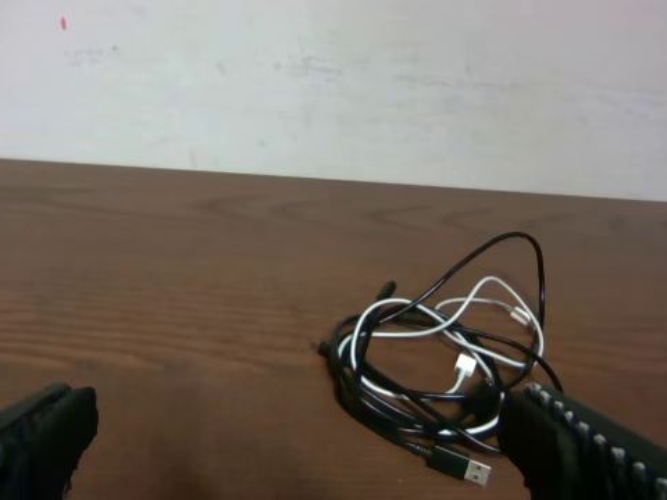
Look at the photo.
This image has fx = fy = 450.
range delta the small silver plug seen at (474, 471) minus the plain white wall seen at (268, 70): -10.6 in
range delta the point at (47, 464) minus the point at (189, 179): -19.0 in
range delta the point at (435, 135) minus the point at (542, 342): 9.0 in
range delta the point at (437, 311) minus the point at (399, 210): -7.7 in
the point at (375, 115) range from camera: 22.8 in
